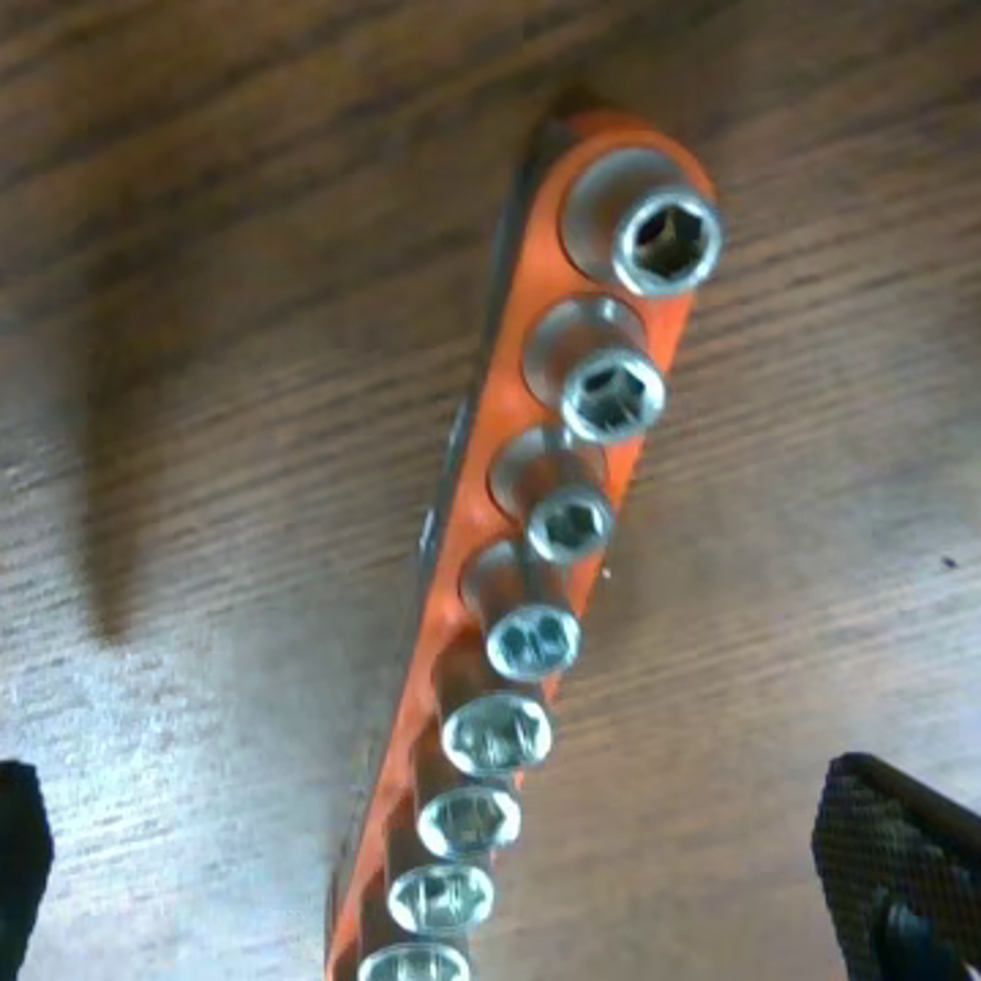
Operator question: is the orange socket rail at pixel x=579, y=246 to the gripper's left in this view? No
